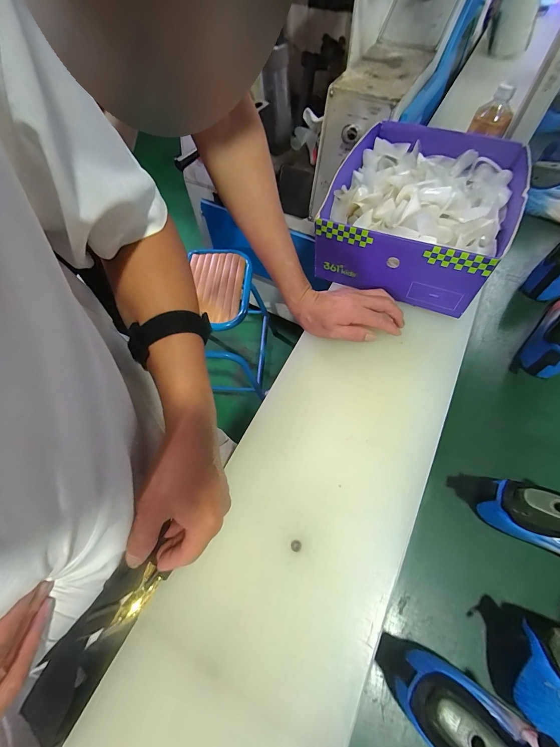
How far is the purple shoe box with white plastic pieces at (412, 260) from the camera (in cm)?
54.4
